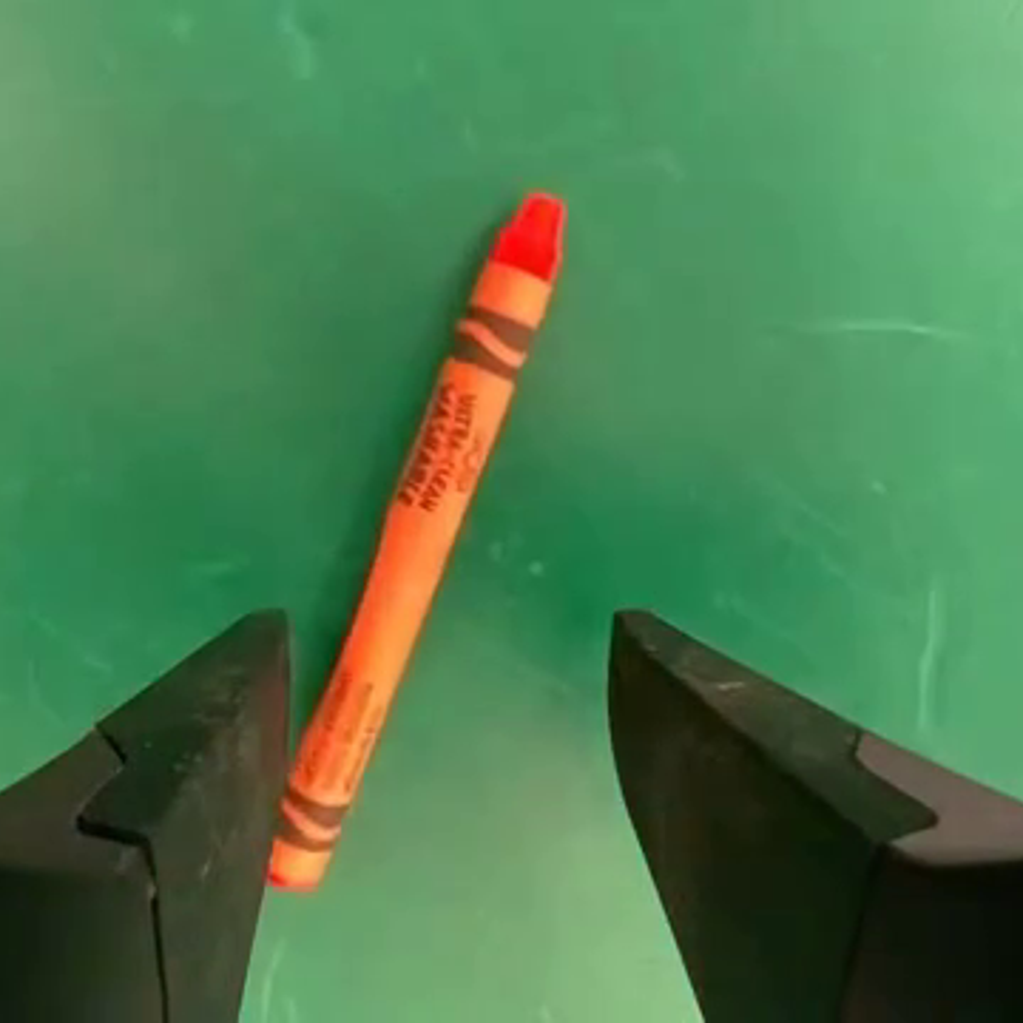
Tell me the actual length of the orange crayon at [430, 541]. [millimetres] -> 88 millimetres end to end.
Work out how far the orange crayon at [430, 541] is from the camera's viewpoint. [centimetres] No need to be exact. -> The depth is 11 centimetres.
